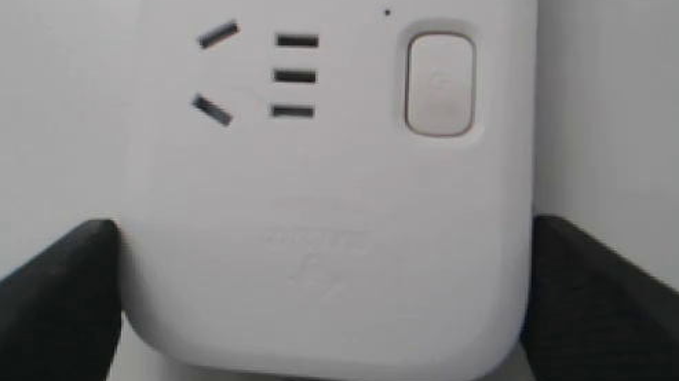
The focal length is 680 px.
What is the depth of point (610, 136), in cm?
13.6
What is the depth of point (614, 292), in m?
0.089
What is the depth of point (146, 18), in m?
0.123
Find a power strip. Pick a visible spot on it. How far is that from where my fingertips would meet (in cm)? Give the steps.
Where the fingertips would meet: at (326, 294), depth: about 12.0 cm
Power strip: at (327, 213), depth: about 11.1 cm
Ahead = object depth - fingertip depth = 11.1 - 12.0 = -0.9 cm
Right of the fingertips: about 0.0 cm
Down from the fingertips: about -1.5 cm
Distance = sqrt(ahead^2 + right^2 + down^2) = sqrt((-0.9)^2 + 0.0^2 + (-1.5)^2) = 1.7 cm
